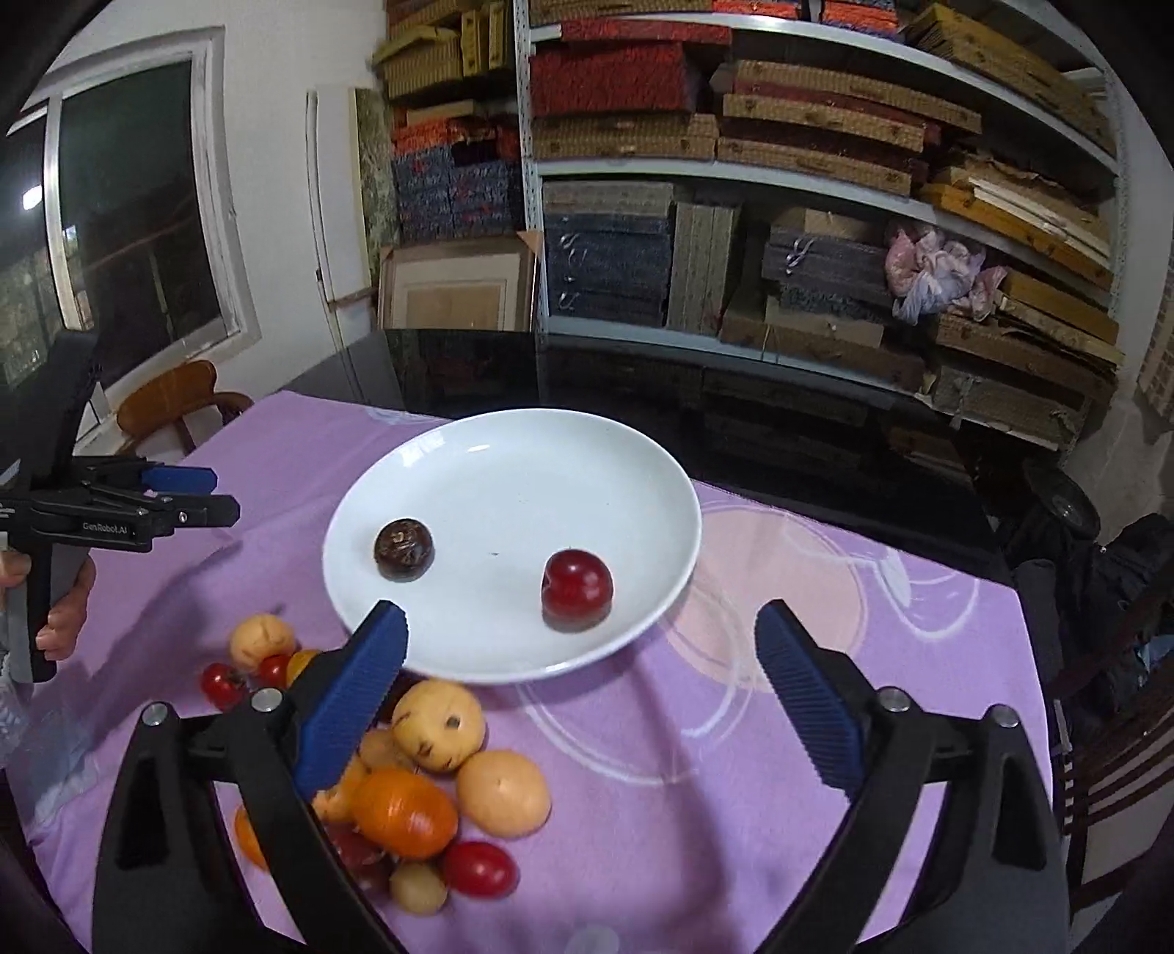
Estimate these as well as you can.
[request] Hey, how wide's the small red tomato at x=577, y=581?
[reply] about 1.5 in
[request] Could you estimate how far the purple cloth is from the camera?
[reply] about 6.4 in
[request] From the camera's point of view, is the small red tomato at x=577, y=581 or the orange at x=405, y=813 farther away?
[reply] the small red tomato
